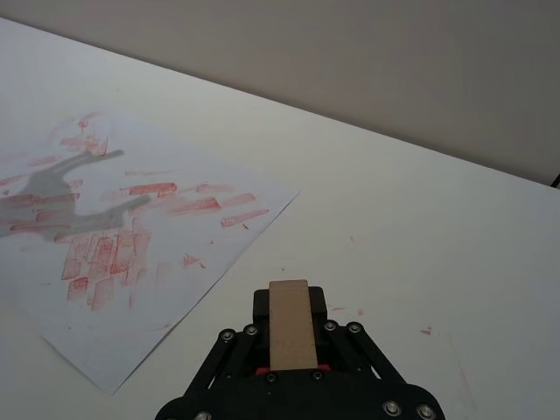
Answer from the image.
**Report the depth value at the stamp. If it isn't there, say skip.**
Estimated at 5.5 inches.

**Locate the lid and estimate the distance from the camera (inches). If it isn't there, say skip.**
skip

